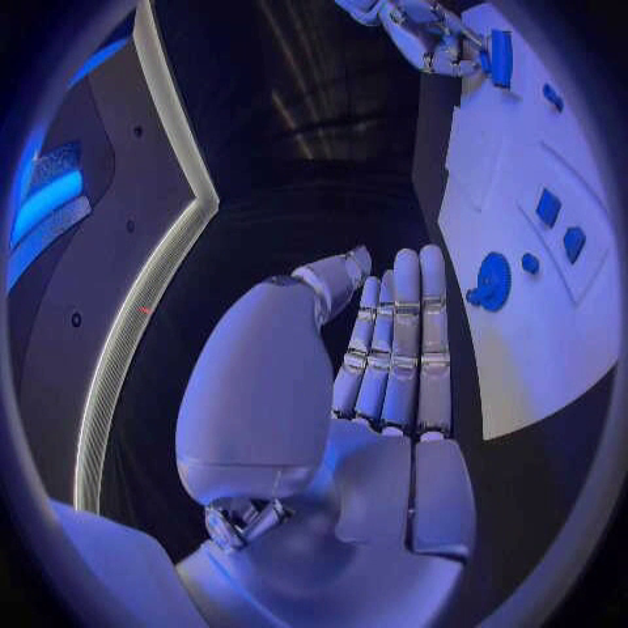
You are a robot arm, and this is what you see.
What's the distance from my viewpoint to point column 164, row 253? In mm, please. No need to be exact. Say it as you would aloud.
nine hundred ninety-two millimetres
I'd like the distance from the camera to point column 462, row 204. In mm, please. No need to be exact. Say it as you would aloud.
two hundred thirty-one millimetres
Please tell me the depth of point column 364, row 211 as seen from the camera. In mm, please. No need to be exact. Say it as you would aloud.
six hundred fifty-five millimetres
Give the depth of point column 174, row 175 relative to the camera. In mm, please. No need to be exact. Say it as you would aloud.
one thousand one hundred seven millimetres
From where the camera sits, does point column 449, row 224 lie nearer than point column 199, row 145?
yes
